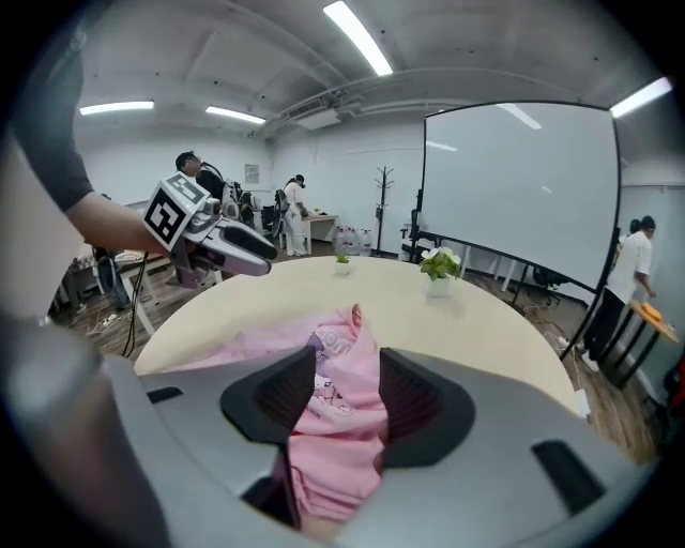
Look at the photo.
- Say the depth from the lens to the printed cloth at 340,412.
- 16.3 centimetres
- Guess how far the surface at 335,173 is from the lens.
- 333.0 centimetres
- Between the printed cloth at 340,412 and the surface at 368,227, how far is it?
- 334.3 centimetres
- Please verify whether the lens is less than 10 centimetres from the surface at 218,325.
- no
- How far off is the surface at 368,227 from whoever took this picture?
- 330.3 centimetres
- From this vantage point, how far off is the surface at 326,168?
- 339.3 centimetres
